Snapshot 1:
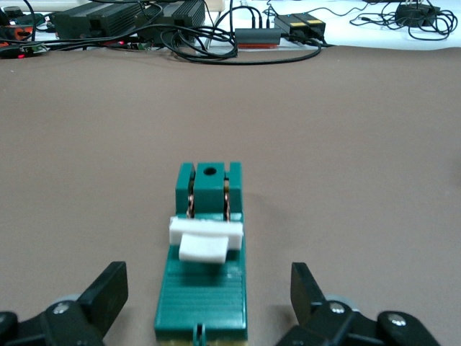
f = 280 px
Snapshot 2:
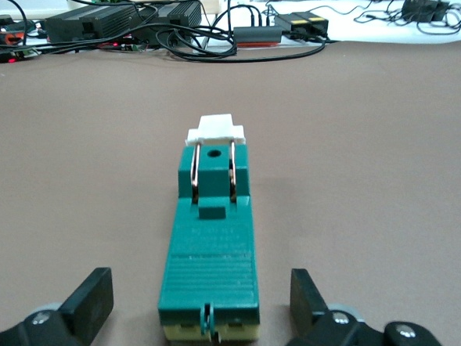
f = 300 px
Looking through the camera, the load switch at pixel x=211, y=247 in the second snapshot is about 14.8 centimetres away.
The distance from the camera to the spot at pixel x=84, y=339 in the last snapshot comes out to 12.0 centimetres.
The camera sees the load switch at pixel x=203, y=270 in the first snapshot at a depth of 14.6 centimetres.
